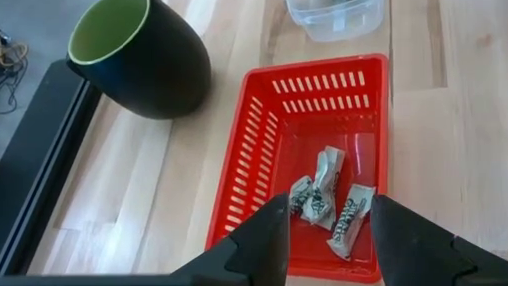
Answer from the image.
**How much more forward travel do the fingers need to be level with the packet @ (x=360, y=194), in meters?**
0.114 meters

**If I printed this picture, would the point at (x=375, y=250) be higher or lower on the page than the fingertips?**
Lower

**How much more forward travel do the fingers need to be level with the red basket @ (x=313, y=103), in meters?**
0.176 meters

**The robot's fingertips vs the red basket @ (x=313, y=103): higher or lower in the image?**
Lower

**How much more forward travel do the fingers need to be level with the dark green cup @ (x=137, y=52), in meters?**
0.173 meters

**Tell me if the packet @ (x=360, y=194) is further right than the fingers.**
Yep

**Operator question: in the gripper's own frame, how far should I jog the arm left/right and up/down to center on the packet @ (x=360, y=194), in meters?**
Right 0.032 meters and down 0.054 meters

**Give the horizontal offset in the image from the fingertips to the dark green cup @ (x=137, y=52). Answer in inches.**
Left 5.6 inches

